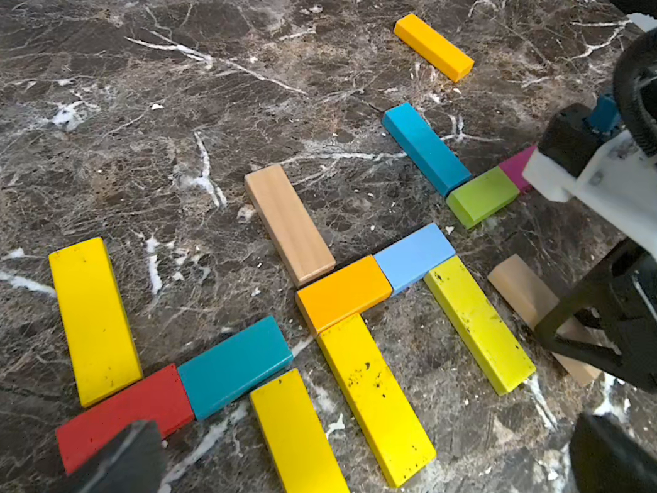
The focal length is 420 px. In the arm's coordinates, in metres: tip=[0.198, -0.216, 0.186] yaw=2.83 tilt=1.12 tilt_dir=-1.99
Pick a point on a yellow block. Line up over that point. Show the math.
Yellow block: at (309, 475)
Going straight down, the gripper lands at: (294, 488)
Gap right in the picture ~ 0.008 m
Gap up in the picture ~ 0.006 m
Picture right, in the arm's axes = (cos(yaw), sin(yaw)) = (cos(2.83), sin(2.83)) = (-0.952, 0.307)
Picture up, in the arm's axes = (-sin(yaw), cos(yaw)) = (-0.307, -0.952)
Move = gap right * picture right + gap up * picture up = 0.008 * (-0.952, 0.307) + 0.006 * (-0.307, -0.952) = (-0.009, -0.003) m
Goal = tip + move = (0.198, -0.216) + (-0.009, -0.003) = (0.189, -0.219) m
Length of the move = sqrt((-0.009)**2 + (-0.003)**2) = 0.009 m
Lined up before moving (within 0.02 m)? 0.009 < 0.02, so yes
